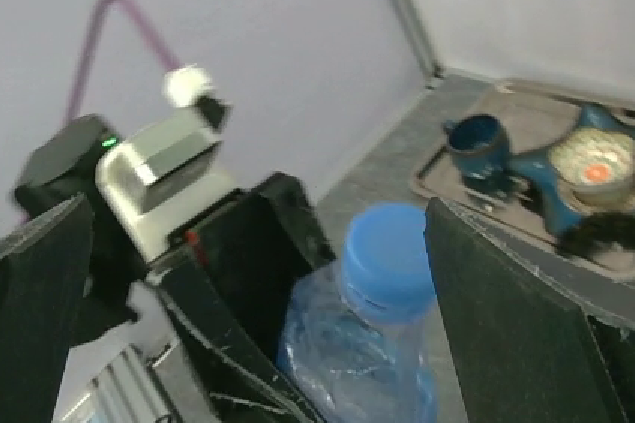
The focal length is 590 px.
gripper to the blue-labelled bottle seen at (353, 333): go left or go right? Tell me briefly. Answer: The answer is right.
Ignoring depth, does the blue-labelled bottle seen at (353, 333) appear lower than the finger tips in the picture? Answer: Yes.
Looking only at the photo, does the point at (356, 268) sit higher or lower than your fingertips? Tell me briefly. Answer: The point at (356, 268) is lower in the photo.
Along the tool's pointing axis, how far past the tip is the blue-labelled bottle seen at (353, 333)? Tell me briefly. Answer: Close to 0.6cm.
